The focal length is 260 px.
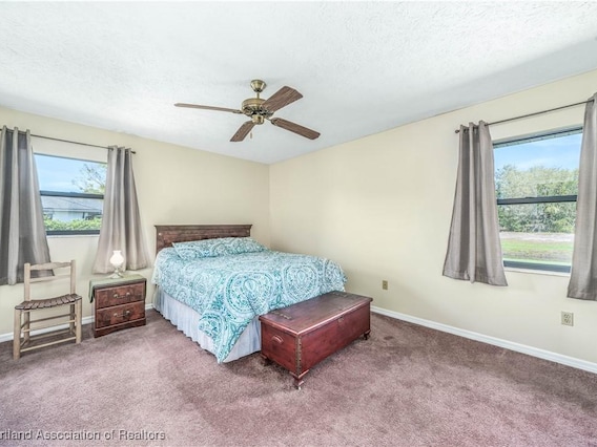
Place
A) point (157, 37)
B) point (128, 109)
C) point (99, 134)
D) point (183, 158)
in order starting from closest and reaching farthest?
point (157, 37) < point (128, 109) < point (99, 134) < point (183, 158)

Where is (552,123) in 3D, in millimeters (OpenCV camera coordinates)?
(2339, -922, 2238)

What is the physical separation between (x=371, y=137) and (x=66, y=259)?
4.27 m

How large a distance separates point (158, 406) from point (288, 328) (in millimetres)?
1021

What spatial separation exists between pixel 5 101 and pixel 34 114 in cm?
32

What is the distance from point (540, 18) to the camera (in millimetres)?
1530

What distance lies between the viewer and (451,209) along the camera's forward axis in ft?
9.40

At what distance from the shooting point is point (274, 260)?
3217 mm

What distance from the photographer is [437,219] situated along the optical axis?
2.98m

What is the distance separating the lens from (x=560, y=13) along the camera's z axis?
1489 millimetres

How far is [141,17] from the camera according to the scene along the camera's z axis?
1.61m

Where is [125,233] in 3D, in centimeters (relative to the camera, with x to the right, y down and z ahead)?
(-231, 13, 357)

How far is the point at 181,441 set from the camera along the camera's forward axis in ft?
5.06

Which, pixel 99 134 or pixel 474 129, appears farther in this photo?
pixel 99 134

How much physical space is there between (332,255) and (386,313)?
3.95 ft

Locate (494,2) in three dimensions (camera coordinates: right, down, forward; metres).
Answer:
(1.15, -1.29, 1.43)

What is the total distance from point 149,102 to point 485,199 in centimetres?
358

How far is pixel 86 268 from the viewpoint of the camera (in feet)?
11.3

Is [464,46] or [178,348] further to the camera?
[178,348]

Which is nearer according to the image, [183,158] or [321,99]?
[321,99]

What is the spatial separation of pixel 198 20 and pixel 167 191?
2.95 metres

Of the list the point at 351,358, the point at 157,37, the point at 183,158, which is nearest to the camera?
the point at 157,37

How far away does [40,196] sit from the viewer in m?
3.07
